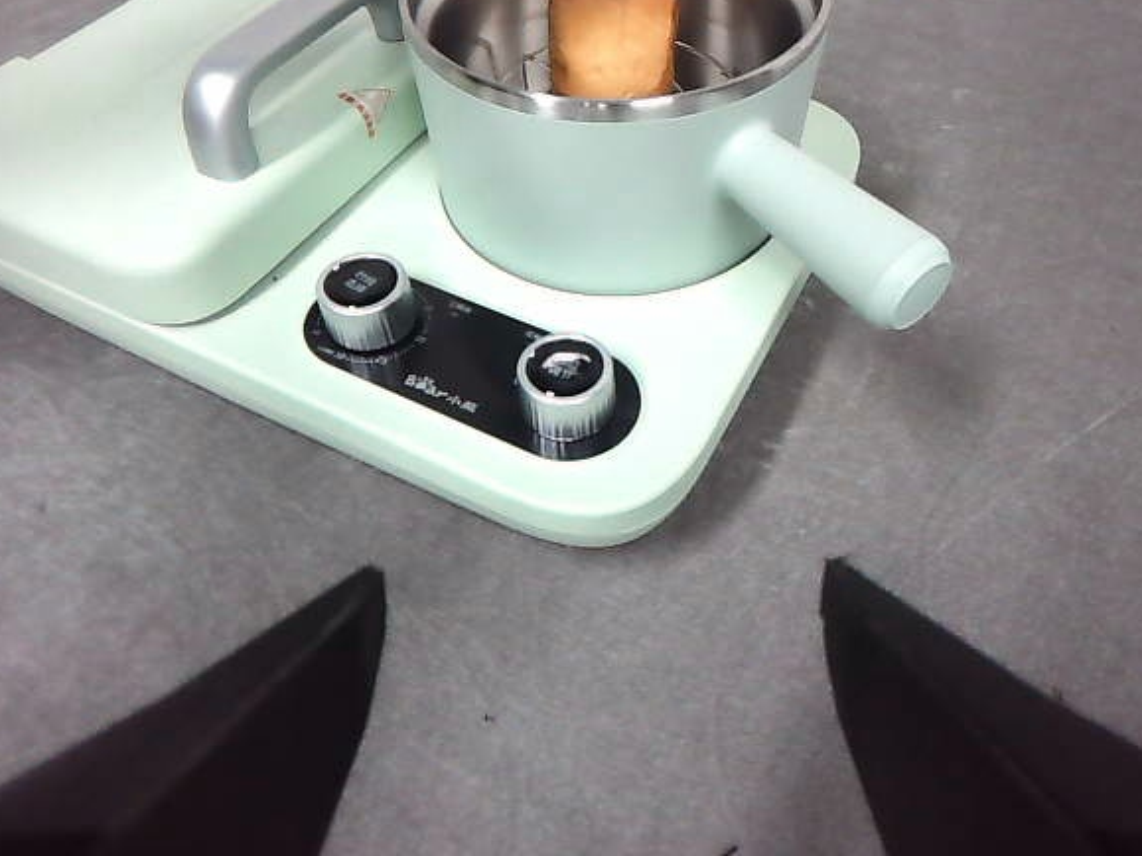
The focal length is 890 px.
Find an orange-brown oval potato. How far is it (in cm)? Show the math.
Position in the image: (610, 18)
Edges: (551, 17), (677, 17)
Size in pixels = 677 − 551 = 126 px
True size ≈ 4.7 cm
Distance = focal length × true size / size in pixels = 890 × 4.7 / 126 = 33.2 cm
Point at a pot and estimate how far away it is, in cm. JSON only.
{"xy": [616, 168], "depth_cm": 30.1}
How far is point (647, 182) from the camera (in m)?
0.306
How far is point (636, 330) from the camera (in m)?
0.337
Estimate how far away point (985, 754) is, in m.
0.078
